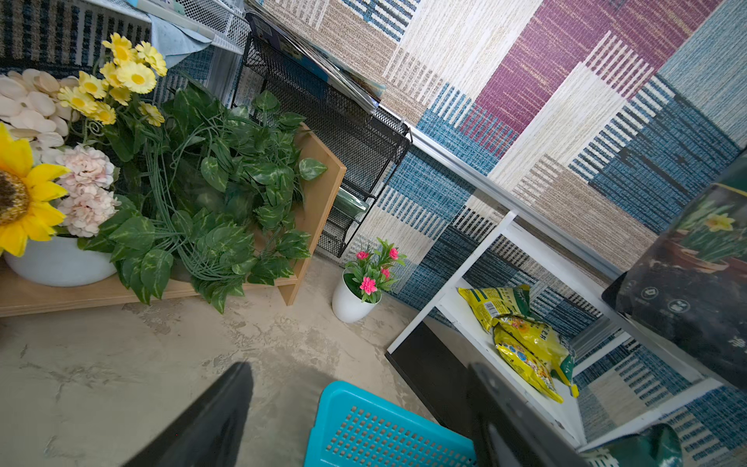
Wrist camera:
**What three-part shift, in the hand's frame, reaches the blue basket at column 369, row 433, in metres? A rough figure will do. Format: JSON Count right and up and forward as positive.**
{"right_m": 0.01, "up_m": -0.30, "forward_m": 0.13}

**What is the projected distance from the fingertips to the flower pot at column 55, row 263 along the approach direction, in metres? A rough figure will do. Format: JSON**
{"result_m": 0.17}

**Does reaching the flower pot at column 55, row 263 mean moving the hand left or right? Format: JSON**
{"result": "left"}

